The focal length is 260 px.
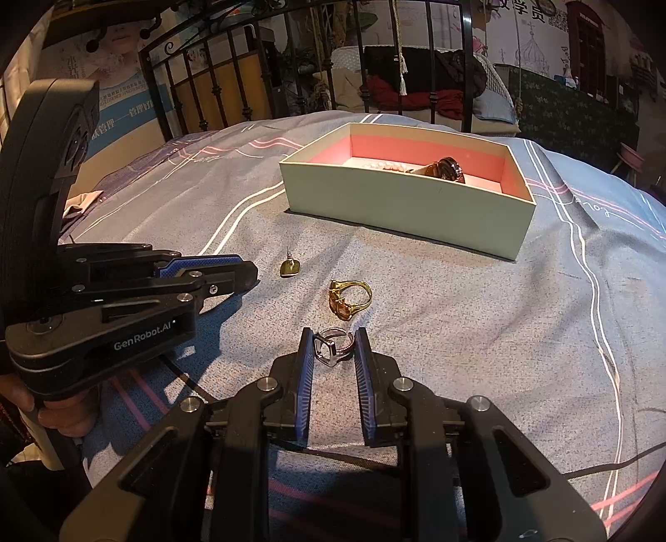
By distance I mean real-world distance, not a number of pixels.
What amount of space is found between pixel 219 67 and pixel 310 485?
3.685ft

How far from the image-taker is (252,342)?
128 mm

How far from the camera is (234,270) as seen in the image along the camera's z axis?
0.466ft

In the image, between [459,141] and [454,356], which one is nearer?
[454,356]

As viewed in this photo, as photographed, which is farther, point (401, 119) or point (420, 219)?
point (401, 119)

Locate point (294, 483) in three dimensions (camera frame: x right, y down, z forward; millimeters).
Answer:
(-14, 80, 71)

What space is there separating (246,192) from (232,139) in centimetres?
29.3

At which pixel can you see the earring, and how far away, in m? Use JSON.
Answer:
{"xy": [290, 267], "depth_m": 0.169}

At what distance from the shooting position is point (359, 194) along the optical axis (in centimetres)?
18.3

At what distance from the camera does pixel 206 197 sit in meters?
0.267

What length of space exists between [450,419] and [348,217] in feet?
0.547

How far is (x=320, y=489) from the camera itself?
0.068 metres

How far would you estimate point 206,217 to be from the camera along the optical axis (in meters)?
0.231

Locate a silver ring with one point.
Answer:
[331, 346]

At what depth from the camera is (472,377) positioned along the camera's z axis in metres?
0.099

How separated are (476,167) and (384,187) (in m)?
0.164

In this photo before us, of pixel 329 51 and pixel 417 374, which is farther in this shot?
pixel 329 51

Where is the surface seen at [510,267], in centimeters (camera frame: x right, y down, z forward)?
(12.4, -0.2, 14.8)

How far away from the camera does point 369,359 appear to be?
93 millimetres
